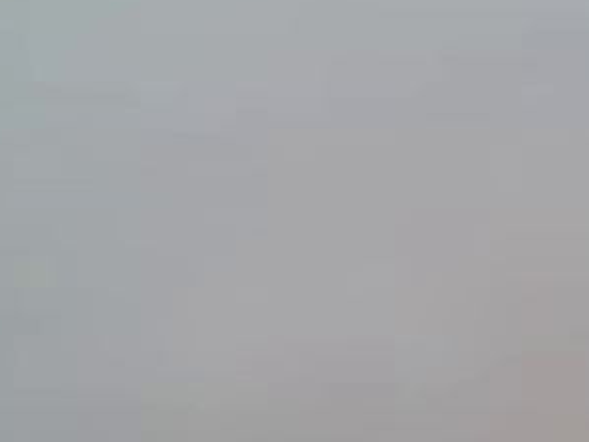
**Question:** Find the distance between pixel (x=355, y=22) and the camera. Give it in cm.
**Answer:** approx. 23.6 centimeters

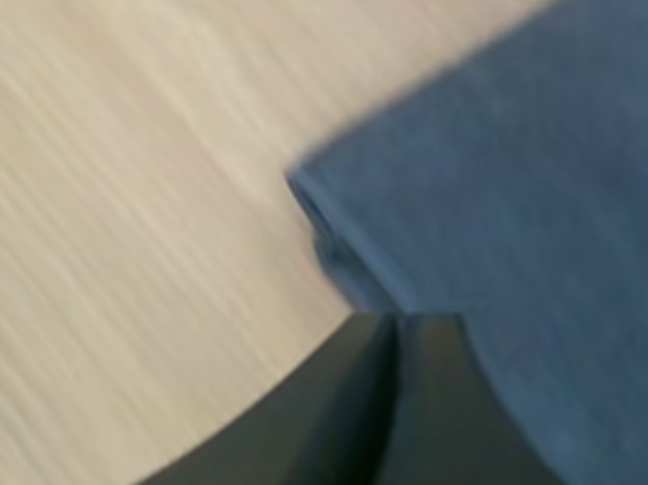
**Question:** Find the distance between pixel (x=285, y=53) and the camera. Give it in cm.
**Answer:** approx. 29.1 centimeters

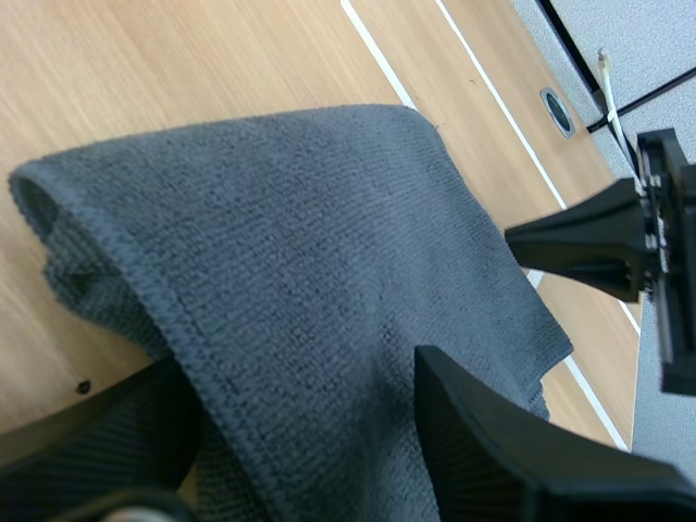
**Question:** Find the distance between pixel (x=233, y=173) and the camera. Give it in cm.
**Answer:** approx. 10.5 centimeters

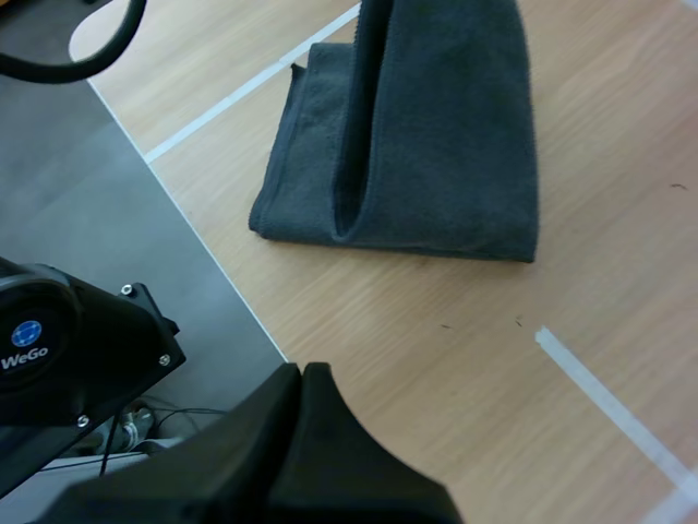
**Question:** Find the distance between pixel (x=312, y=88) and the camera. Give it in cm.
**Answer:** approx. 36.9 centimeters

